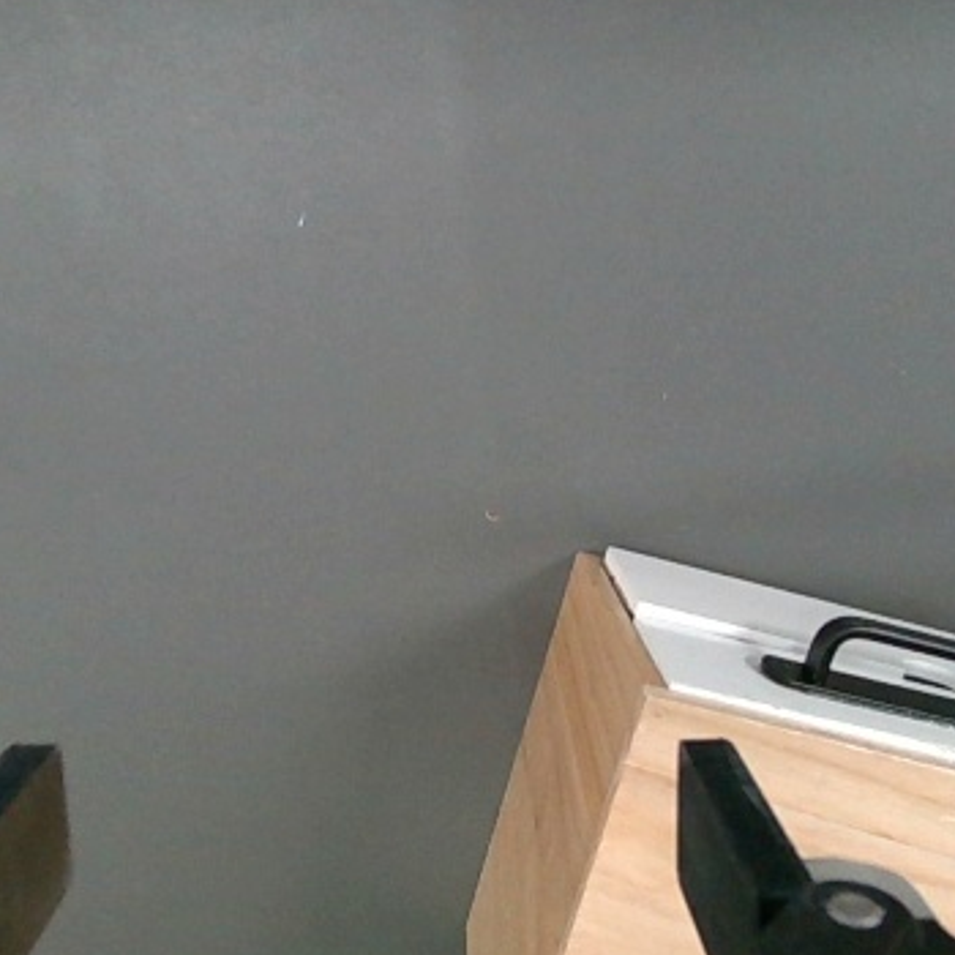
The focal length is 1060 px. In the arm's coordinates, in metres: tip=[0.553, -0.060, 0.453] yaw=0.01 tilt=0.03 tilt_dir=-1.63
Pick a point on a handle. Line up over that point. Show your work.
Handle: pixel (844, 631)
Spot straight below the gripper: (427, 425)
Gap right in the image: about 0.190 m
Gap up in the image: about -0.079 m
Image right, in the arm's axes = (cos(yaw), sin(yaw)) = (cos(0.01), sin(0.01)) = (1.000, 0.010)
Image up, in the arm's axes = (-sin(yaw), cos(yaw)) = (-0.010, 1.000)
Move = gap right * image right + gap up * image up = 0.190 * (1.000, 0.010) + (-0.079) * (-0.010, 1.000) = (0.191, -0.077) m
New position = tip + move = (0.553, -0.060) + (0.191, -0.077) = (0.744, -0.137) m
Distance to move = sqrt(0.191^2 + (-0.077)^2) = 0.206 m
Lined up before moving (within 0.02 m)? 0.206 >= 0.02, so no
